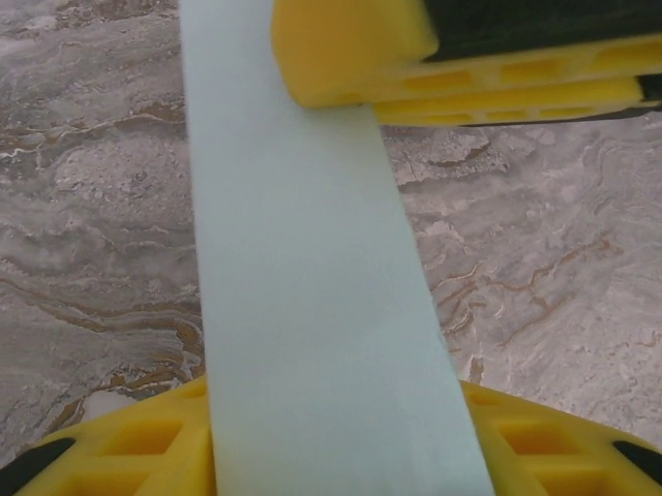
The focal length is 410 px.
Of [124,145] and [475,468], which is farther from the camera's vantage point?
[124,145]

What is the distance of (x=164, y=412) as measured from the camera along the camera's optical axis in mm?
72

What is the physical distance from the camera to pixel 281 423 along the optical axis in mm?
65

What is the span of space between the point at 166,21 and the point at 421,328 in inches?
10.49

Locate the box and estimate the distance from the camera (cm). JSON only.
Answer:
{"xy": [310, 289], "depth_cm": 7.2}

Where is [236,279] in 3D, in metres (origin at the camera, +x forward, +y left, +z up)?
(0.072, 0.018, -0.006)

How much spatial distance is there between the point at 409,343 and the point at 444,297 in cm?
12.3

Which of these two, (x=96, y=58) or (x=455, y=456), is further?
(x=96, y=58)

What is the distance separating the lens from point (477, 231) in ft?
0.664

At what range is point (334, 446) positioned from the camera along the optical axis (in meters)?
0.064

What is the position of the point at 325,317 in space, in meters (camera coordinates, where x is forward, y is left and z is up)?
(0.071, 0.002, -0.012)

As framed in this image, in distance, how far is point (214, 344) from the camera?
70 millimetres

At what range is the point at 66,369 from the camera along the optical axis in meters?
0.163

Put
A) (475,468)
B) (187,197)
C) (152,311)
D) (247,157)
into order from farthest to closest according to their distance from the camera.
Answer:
(187,197), (152,311), (247,157), (475,468)

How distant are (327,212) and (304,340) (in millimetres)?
24

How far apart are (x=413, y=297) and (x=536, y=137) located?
20.0 cm

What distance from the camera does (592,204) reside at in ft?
0.703

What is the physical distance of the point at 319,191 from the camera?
0.078 meters
